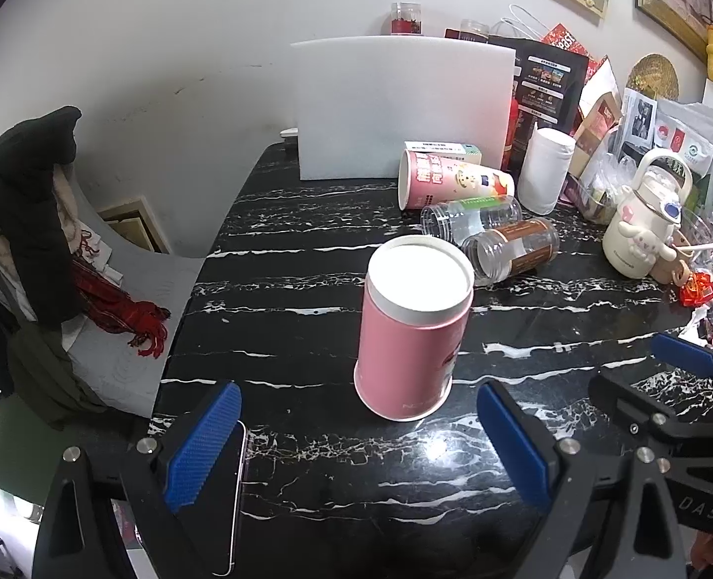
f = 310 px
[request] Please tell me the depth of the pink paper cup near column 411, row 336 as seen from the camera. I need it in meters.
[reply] 0.160
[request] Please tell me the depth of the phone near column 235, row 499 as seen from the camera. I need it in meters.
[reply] 0.192
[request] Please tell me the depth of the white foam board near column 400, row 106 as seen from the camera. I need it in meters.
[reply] 0.417
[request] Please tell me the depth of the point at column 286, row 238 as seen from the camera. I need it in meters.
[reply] 0.406
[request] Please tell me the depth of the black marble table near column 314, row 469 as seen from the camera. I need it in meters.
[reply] 0.216
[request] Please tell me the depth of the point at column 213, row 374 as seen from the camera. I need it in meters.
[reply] 0.275
